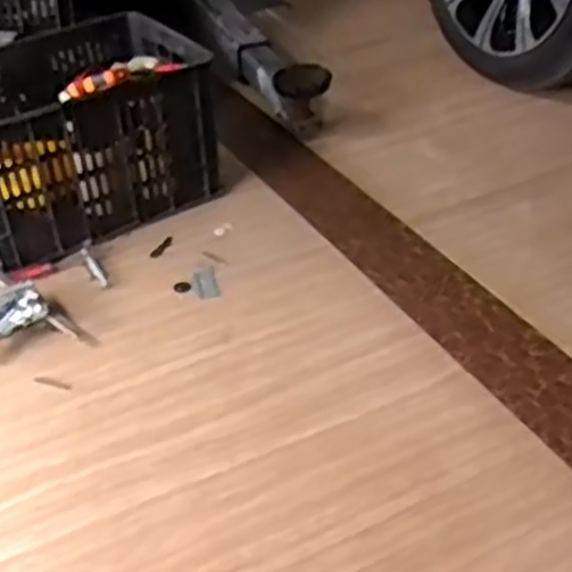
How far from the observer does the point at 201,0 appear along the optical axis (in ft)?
7.366

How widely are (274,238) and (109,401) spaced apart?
506 millimetres

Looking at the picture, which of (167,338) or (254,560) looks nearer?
(254,560)

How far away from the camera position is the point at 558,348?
129.5 cm

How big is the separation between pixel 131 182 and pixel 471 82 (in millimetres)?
1024

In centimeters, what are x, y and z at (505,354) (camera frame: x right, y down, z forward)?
(34.1, 10.7, 129.6)

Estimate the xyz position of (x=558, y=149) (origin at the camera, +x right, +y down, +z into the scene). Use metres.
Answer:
(0.582, -0.289, 1.812)

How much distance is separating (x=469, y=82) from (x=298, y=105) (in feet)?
1.934

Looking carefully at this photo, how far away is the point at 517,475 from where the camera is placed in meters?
1.103

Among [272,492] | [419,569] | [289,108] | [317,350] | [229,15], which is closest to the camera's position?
[419,569]

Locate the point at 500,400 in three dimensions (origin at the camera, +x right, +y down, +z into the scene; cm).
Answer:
(31.2, 16.7, 120.4)

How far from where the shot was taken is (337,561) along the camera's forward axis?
0.964 meters

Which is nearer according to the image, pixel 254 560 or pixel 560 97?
pixel 254 560

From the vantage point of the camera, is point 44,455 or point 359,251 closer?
point 44,455

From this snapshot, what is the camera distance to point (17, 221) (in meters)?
1.497

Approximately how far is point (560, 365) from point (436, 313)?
0.698ft

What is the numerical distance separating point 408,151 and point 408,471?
1356 mm

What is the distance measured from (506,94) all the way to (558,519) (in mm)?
1260

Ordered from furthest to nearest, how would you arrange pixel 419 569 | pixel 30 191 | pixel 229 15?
pixel 229 15 > pixel 30 191 > pixel 419 569

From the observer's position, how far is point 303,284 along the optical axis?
4.727 ft

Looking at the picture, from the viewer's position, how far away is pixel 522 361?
128.1 cm

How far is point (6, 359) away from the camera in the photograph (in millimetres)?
1316

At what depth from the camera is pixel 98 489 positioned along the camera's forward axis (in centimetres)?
109.8
